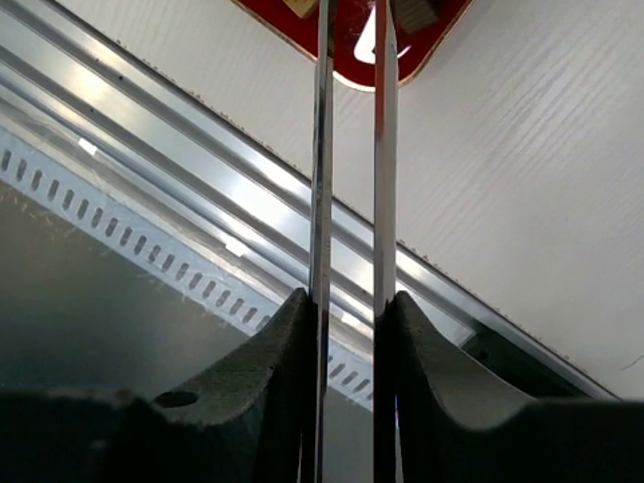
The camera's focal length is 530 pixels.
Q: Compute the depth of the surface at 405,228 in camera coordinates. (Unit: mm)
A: About 317 millimetres.
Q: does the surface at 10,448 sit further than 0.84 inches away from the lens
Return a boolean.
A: true
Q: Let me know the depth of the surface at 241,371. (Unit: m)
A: 0.088 metres, roughly.
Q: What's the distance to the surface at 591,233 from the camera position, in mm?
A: It's about 292 millimetres away.
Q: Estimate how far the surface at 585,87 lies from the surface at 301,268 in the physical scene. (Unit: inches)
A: My estimate is 7.8 inches.
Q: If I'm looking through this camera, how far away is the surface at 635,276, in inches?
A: I'd estimate 11.8 inches.
